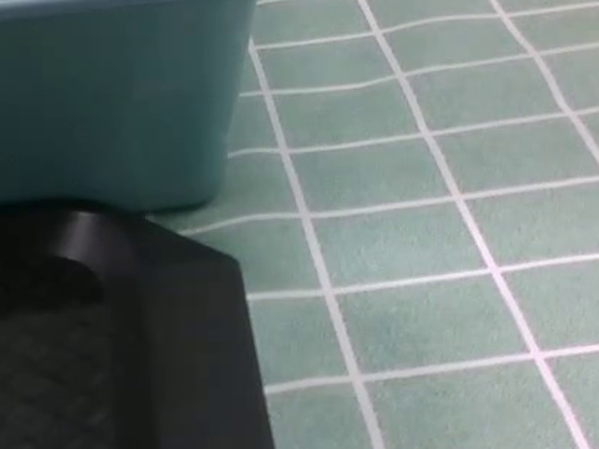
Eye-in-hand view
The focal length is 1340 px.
[INFO] pixel (x=46, y=126) range from camera: 38.0 cm
[INFO] pixel (x=122, y=234) distance from viewpoint: 37.2 cm
[INFO] distance camera to pixel (x=215, y=139): 39.3 cm
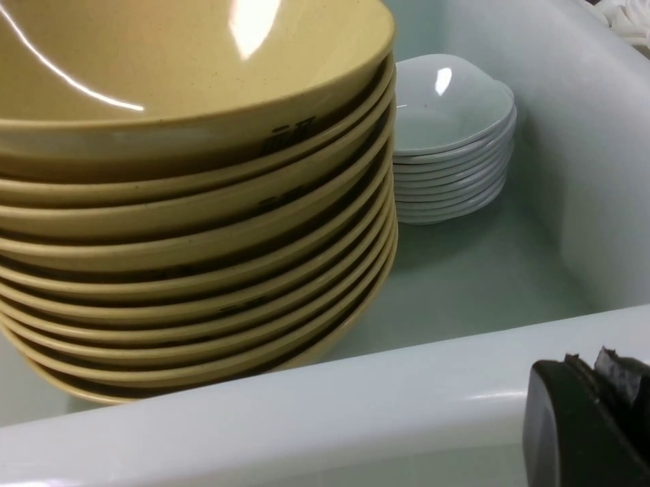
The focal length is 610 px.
[INFO] the bowls at (x=172, y=203) range from camera: 21.2 cm
[INFO] pixel (x=273, y=64) distance from viewpoint: 33.1 cm
[INFO] distance camera to pixel (x=269, y=70): 33.1 cm
